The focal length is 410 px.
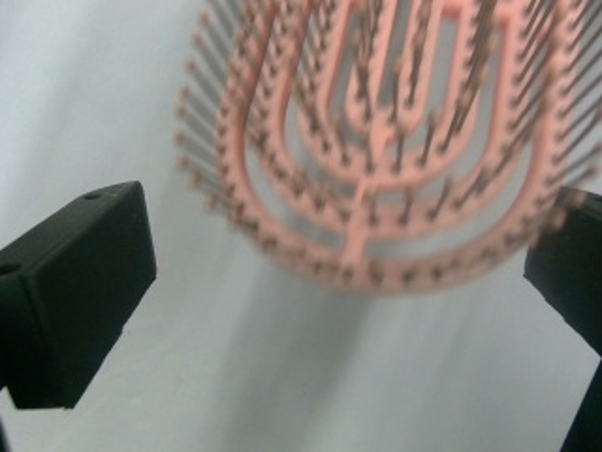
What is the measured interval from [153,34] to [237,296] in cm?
10.0

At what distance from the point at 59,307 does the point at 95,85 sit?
111 millimetres

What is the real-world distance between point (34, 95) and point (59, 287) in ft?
0.38

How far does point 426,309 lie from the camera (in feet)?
0.51

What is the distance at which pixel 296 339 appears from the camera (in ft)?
0.51

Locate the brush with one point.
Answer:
[401, 142]

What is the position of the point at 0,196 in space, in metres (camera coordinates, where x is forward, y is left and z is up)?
(0.151, 0.109, 0.011)

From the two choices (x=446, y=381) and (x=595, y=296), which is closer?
(x=595, y=296)

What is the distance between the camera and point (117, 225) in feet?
0.27

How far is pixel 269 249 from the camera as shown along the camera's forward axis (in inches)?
6.04

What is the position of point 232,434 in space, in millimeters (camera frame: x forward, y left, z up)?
(160, 27, -81)

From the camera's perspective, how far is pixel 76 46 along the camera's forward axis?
14.7cm

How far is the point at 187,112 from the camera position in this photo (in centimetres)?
14.9

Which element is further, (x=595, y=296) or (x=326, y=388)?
(x=326, y=388)

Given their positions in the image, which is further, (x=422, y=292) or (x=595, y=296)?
(x=422, y=292)

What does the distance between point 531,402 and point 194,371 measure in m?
0.14

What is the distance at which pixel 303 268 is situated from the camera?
0.507 ft

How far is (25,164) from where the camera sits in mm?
150
